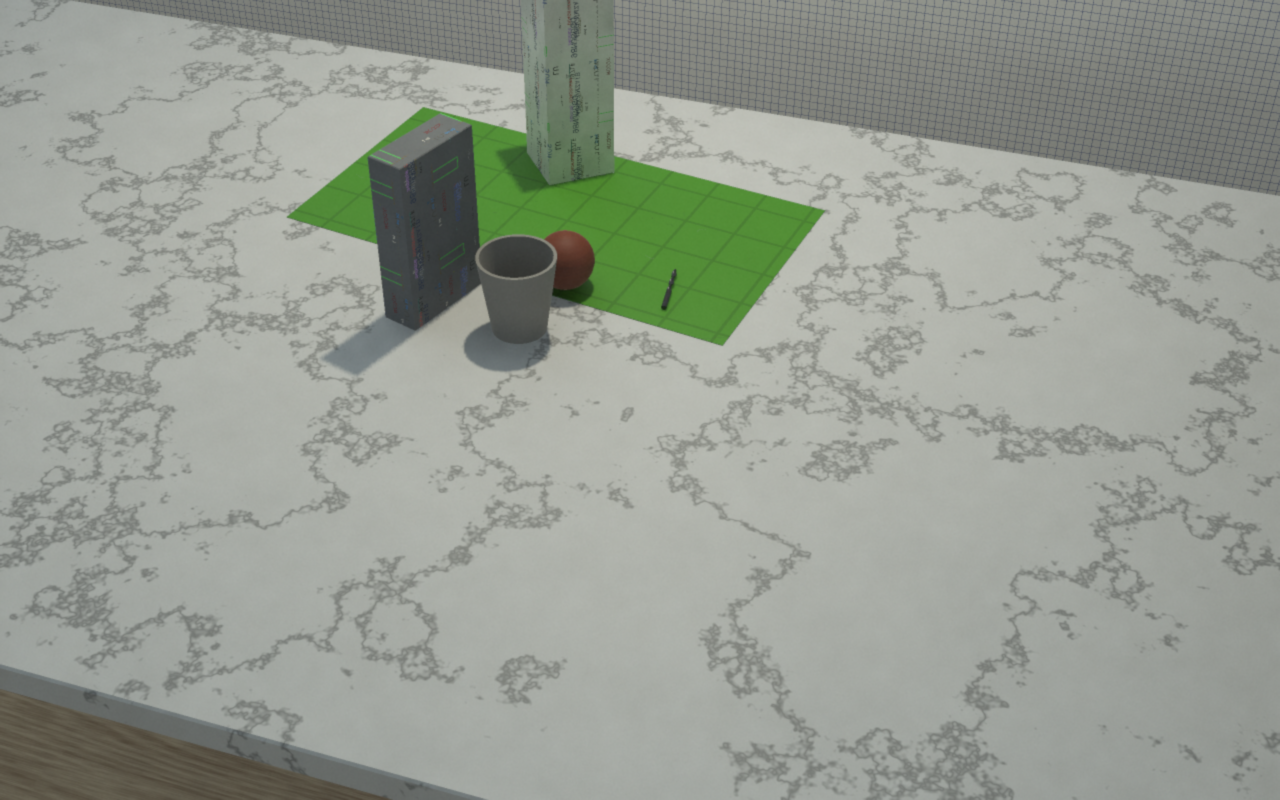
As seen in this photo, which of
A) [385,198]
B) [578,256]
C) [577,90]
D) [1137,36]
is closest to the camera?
[385,198]

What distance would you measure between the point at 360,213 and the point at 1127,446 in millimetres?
792

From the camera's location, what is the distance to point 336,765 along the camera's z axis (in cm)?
111.8

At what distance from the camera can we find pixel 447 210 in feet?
4.839

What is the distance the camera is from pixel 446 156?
1444mm

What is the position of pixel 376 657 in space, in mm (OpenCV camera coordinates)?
(-194, 189, 1188)

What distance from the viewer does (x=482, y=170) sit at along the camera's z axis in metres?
1.730

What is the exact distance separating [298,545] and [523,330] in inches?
12.32

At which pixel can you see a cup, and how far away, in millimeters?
(517, 297), 1447 millimeters

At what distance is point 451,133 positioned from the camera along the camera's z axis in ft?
4.738

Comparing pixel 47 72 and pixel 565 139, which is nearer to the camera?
pixel 565 139

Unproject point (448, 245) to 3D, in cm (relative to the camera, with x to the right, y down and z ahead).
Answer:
(-17.7, -14.3, 149.6)

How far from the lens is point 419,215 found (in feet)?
4.735

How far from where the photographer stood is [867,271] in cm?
158.6

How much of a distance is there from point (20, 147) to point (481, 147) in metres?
0.502

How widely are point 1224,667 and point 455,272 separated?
75.8cm

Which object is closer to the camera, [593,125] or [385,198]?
[385,198]

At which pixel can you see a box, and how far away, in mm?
(426,219), 1454 mm

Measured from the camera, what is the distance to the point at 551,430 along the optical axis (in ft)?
4.570
